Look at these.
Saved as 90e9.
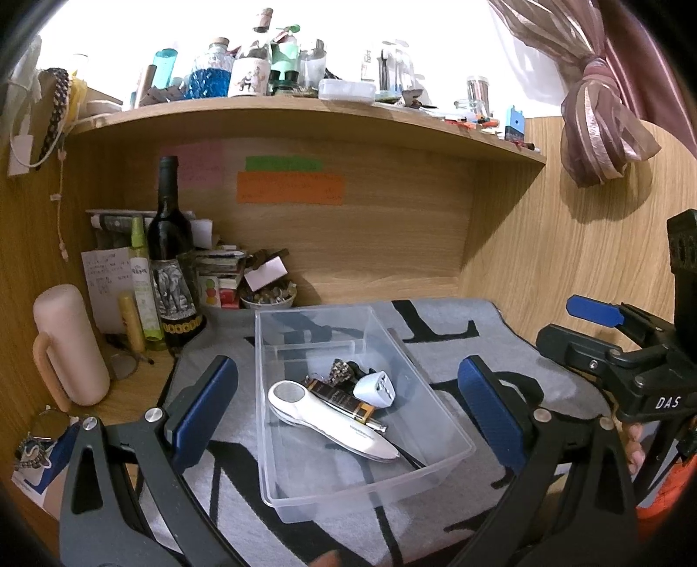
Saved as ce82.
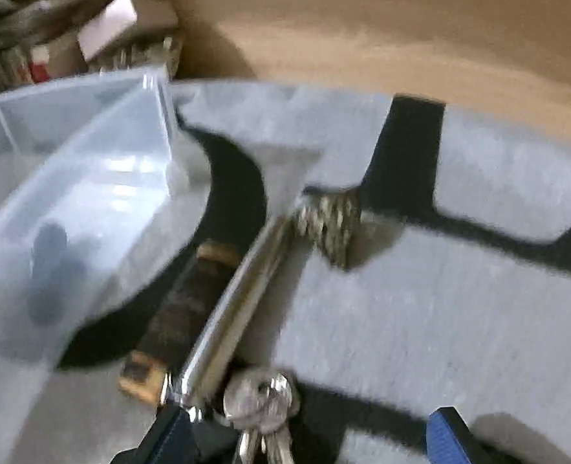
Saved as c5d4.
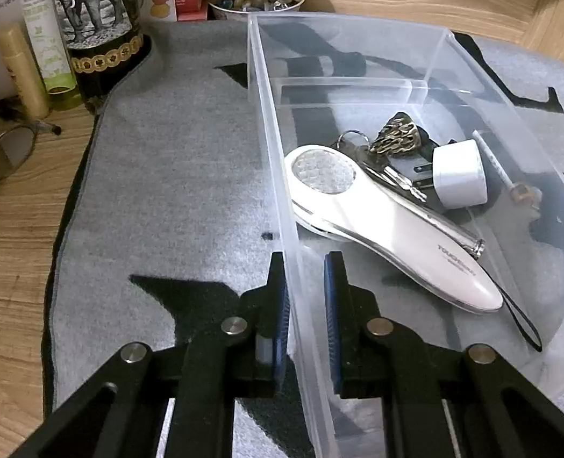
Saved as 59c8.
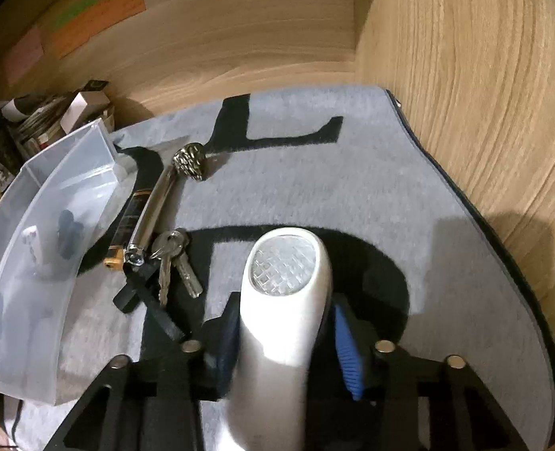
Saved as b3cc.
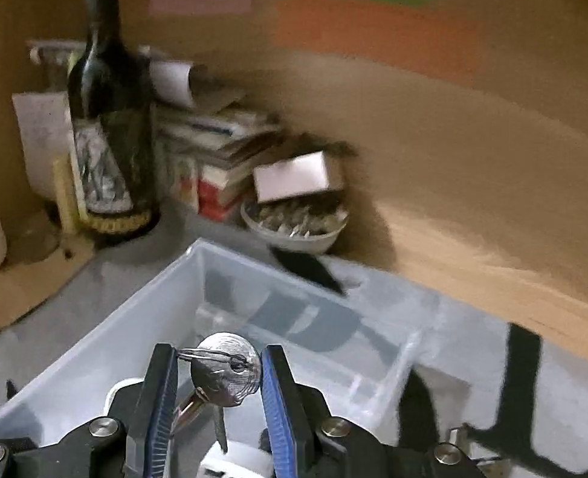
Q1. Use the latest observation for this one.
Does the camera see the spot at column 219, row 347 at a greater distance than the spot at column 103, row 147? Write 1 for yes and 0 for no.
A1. 0

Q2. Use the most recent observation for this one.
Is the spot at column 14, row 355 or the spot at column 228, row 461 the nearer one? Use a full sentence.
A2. It looks like the spot at column 228, row 461 is nearer.

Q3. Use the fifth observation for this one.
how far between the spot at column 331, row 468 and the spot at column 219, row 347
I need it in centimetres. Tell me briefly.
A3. My estimate is 6.3 centimeters.

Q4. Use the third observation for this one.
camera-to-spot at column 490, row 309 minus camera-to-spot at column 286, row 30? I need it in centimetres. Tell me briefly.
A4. Depth difference is -4.6 centimeters.

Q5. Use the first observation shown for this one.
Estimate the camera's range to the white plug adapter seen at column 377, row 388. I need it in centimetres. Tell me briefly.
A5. I'd estimate 28.2 centimeters.

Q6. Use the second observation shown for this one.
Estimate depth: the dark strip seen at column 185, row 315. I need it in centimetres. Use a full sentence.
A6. The dark strip seen at column 185, row 315 sits about 15.9 centimeters away.

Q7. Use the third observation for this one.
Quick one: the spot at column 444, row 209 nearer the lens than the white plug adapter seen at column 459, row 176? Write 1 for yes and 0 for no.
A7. 0

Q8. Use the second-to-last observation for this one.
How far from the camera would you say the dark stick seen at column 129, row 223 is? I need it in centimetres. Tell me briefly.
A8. Approximately 17.4 centimeters.

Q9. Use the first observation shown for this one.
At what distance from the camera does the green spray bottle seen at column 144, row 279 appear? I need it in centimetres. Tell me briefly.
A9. It's roughly 31.0 centimeters from the lens.

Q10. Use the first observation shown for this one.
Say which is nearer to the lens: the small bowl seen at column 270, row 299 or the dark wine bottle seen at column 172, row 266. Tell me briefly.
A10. The dark wine bottle, I think.

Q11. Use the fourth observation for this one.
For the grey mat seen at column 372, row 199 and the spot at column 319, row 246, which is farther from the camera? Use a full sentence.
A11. The grey mat seen at column 372, row 199 is more distant.

